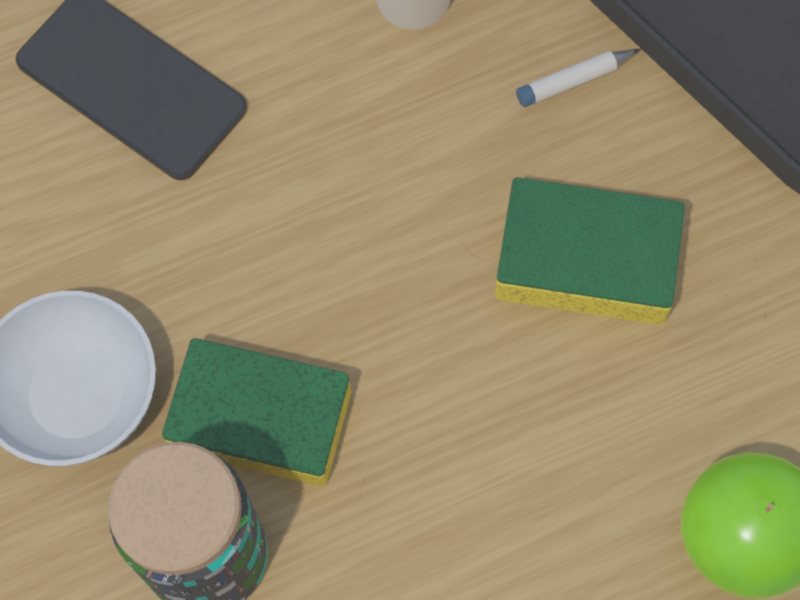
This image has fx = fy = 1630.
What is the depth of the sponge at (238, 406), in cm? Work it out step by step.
True size ≈ 10.2 cm
Edge pixels: (175, 391), (340, 431)
Apparent size = √((340 - 175)² + (431 - 391)²) = 170 px
Distance from the camera = focal length × true size / apparent size = 1630 × 10.2 / 170 = 97.8 cm
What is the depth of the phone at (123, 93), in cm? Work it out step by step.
True size ≈ 7.3 cm
Edge pixels: (100, 127), (162, 40)
Apparent size = √((162 - 100)² + (127 - 40)²) = 107 px
Distance from the camera = focal length × true size / apparent size = 1630 × 7.3 / 107 = 111.2 cm
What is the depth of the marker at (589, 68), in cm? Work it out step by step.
True size ≈ 9.0 cm
Edge pixels: (518, 98), (639, 49)
Apparent size = √((639 - 518)² + (98 - 49)²) = 131 px
Distance from the camera = focal length × true size / apparent size = 1630 × 9.0 / 131 = 112.0 cm
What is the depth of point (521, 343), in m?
1.018
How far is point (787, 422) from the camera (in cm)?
99.7
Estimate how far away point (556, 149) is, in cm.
106.3
